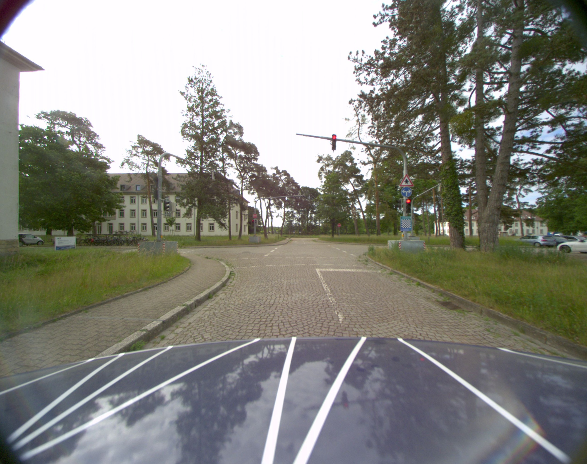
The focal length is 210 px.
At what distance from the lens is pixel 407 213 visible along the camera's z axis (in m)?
40.7

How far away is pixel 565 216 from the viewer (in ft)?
230

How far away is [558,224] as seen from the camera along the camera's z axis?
72171mm

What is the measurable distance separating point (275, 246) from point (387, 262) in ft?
54.5

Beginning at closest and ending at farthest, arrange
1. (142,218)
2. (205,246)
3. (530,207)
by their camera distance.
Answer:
(205,246) < (142,218) < (530,207)

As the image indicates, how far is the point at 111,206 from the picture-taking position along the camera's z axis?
85.3 feet

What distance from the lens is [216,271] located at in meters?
9.05

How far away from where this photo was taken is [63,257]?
13.1 meters

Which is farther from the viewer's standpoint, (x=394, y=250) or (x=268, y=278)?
(x=394, y=250)

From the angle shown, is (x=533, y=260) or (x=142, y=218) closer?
(x=533, y=260)

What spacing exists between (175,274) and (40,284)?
3.13m

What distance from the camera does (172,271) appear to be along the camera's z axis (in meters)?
7.72

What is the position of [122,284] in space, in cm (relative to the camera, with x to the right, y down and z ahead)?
(-458, 132, 547)

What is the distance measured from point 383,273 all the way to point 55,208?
101ft

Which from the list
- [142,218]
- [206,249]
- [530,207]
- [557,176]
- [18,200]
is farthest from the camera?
[530,207]

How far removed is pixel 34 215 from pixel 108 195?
6259mm

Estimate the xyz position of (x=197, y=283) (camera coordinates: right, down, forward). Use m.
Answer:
(-3.18, 1.61, 6.77)

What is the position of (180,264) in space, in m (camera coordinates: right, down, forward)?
(-5.30, 1.40, 9.55)

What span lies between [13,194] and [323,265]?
1891 cm

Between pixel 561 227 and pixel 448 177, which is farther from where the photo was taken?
pixel 561 227

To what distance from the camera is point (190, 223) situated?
53.2 metres

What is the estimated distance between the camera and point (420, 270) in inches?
302

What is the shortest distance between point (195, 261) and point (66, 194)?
845 inches
